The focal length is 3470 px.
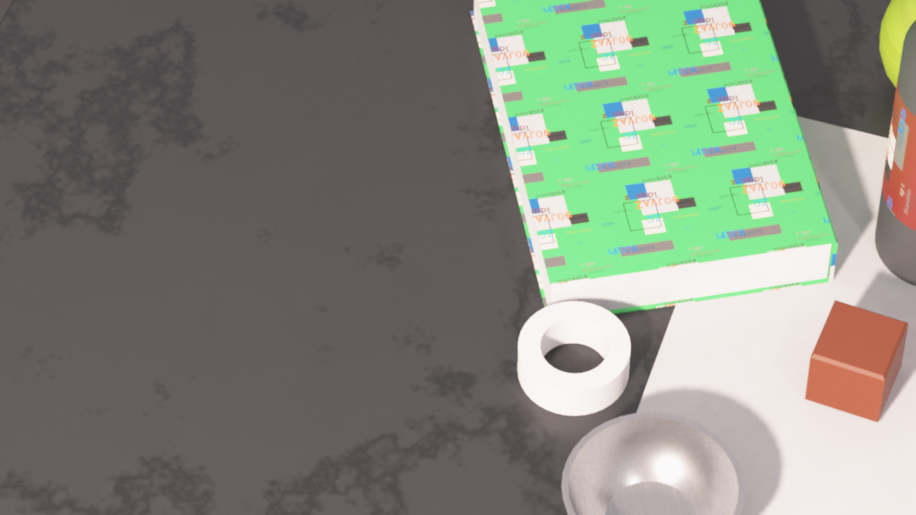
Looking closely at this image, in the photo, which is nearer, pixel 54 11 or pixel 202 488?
pixel 202 488

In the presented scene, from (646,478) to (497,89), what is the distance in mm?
239

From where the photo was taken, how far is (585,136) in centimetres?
167.8

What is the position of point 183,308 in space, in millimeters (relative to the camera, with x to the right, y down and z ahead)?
(-131, 24, 1654)

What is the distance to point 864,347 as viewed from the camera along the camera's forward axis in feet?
5.229

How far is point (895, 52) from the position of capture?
5.560 feet

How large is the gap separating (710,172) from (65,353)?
319mm

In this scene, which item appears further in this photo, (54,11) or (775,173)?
(54,11)

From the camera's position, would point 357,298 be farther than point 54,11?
No

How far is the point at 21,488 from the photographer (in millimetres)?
1591

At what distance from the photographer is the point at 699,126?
66.23 inches

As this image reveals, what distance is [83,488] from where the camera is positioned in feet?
5.218

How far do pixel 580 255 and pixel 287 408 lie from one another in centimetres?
15.5

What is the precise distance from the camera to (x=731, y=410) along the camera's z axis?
1.616 m

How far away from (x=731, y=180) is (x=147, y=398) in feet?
0.973

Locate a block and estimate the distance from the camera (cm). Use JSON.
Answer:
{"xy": [856, 360], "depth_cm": 158.9}

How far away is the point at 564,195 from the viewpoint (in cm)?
165.6

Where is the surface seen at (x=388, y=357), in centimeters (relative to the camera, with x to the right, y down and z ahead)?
(-3.3, 4.7, 163.6)
